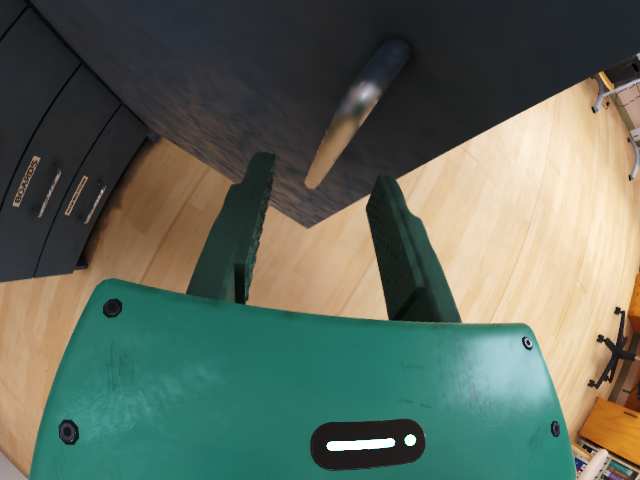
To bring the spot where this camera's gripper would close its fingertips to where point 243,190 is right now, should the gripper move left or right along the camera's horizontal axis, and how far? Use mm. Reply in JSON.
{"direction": "left", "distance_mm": 29}

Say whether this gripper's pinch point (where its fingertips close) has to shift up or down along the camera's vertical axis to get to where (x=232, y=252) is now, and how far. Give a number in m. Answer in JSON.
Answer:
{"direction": "down", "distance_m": 0.039}

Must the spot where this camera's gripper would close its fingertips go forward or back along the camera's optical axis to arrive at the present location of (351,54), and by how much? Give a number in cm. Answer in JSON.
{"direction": "back", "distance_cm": 4.8}

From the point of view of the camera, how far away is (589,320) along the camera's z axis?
1066 millimetres

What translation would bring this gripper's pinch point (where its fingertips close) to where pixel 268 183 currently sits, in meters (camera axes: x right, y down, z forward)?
(-0.022, 0.013, -0.036)

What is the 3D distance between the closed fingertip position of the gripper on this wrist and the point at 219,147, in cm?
31.5

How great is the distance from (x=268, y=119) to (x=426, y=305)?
18.4 centimetres

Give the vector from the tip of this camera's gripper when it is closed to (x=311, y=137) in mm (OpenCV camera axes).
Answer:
(-8, -40, 50)

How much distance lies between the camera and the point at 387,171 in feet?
0.573

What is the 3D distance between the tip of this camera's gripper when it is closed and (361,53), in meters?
0.066

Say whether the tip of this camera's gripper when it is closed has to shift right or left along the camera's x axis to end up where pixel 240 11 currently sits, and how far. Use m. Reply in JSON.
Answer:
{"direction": "left", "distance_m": 0.039}

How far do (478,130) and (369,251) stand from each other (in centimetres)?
75.8

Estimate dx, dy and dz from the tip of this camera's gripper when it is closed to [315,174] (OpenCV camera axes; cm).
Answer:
(-0.4, 0.0, 0.1)

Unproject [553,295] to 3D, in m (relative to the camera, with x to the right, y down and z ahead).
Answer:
(1.145, 0.272, 0.990)

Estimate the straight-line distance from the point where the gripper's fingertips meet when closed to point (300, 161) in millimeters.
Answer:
122

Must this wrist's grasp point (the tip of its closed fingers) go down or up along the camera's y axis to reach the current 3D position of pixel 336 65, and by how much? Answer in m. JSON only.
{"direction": "up", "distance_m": 0.042}

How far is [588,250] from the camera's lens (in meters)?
1.061

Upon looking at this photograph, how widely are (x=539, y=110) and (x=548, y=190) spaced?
17.73 inches

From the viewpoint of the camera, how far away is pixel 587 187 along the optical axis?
1078 mm

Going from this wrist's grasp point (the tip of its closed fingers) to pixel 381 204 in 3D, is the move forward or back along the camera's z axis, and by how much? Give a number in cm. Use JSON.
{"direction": "back", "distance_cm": 2.3}
